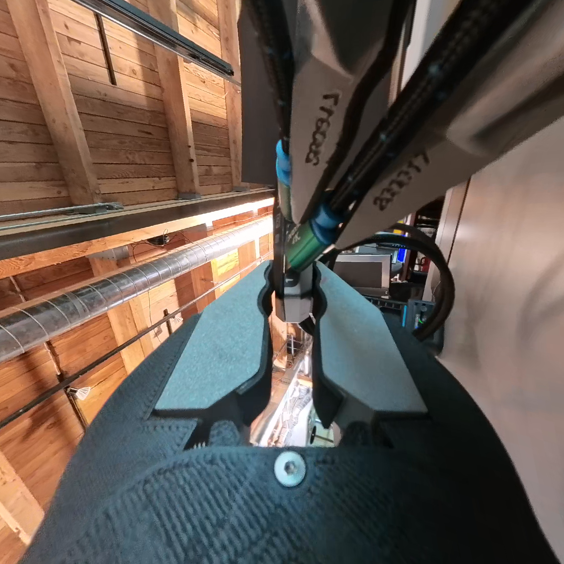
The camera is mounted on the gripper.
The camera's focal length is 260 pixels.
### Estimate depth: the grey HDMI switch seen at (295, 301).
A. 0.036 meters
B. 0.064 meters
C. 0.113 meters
C.

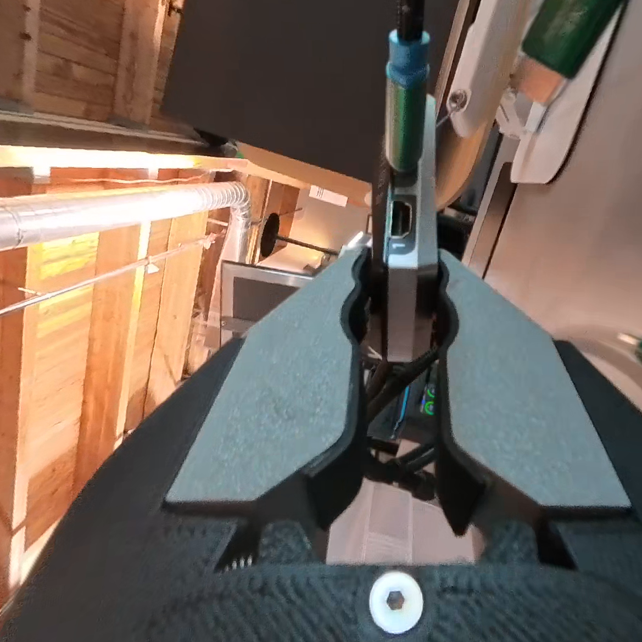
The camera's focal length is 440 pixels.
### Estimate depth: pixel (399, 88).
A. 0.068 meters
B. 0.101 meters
B.

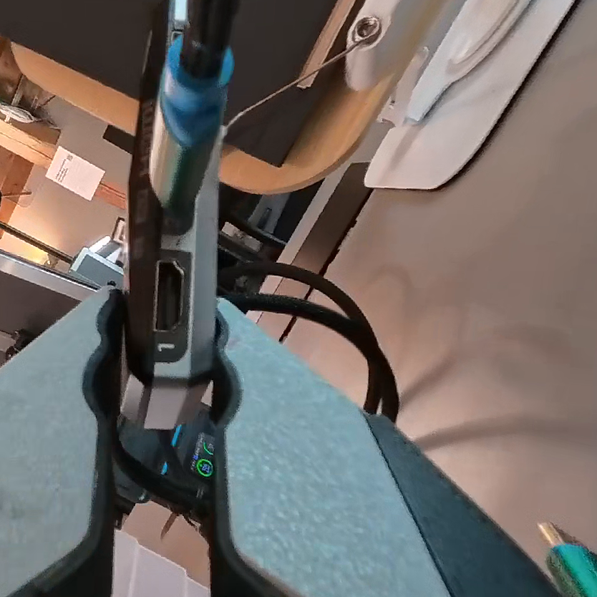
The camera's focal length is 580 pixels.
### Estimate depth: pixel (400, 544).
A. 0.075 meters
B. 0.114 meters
A.

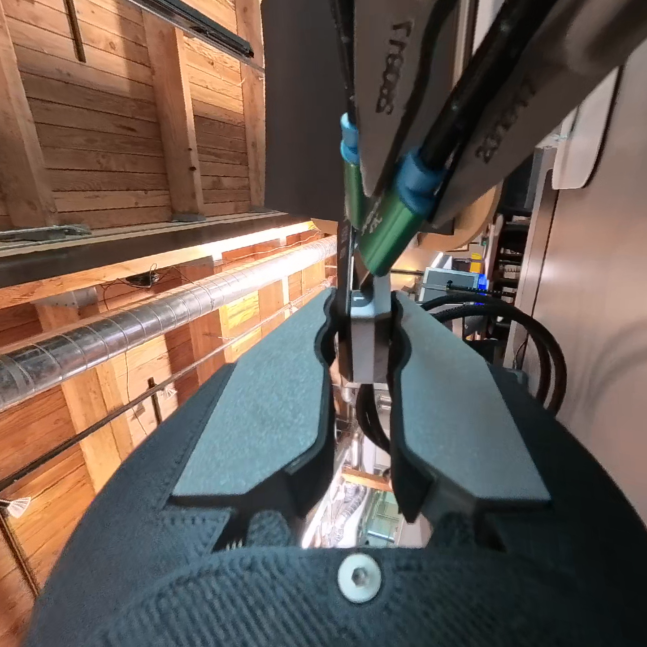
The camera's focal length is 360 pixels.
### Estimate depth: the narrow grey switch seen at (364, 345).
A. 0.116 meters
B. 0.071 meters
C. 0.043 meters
A.

